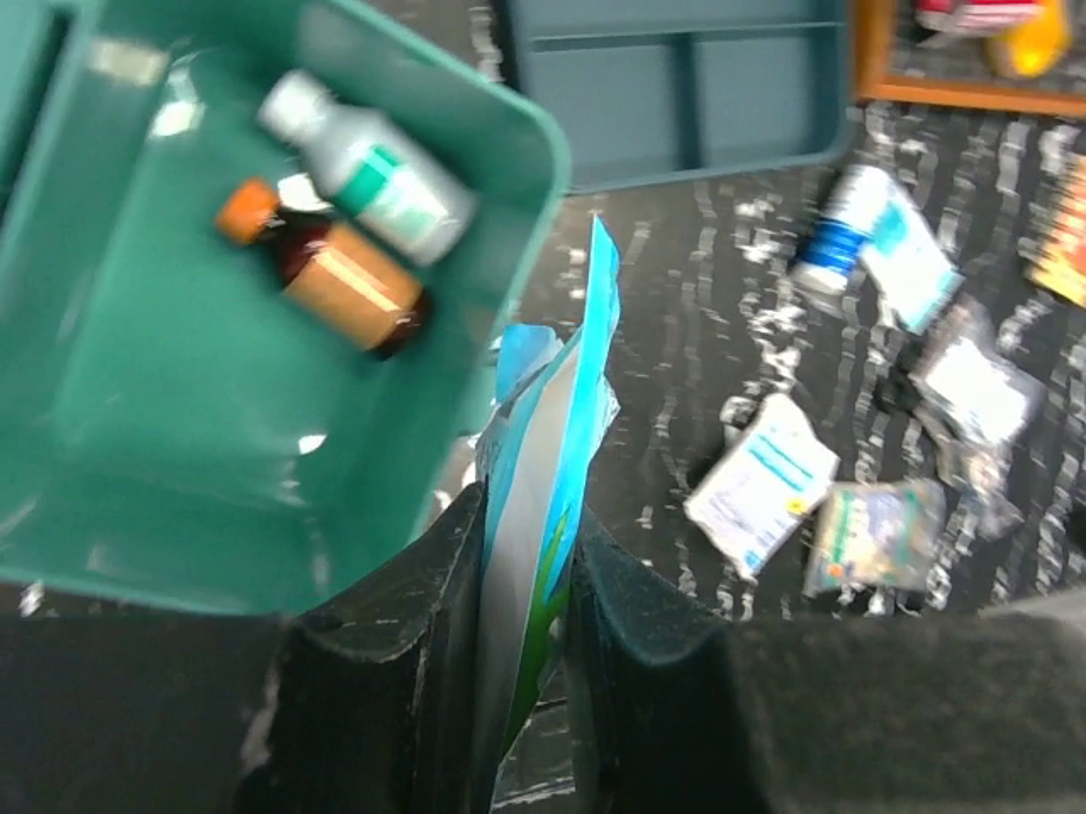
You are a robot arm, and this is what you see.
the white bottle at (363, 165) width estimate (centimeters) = 4.5
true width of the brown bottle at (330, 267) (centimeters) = 4.1
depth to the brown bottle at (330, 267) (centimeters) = 29.8
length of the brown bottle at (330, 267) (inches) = 3.9
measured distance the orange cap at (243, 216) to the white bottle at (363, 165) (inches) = 2.2
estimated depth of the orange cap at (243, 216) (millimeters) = 290
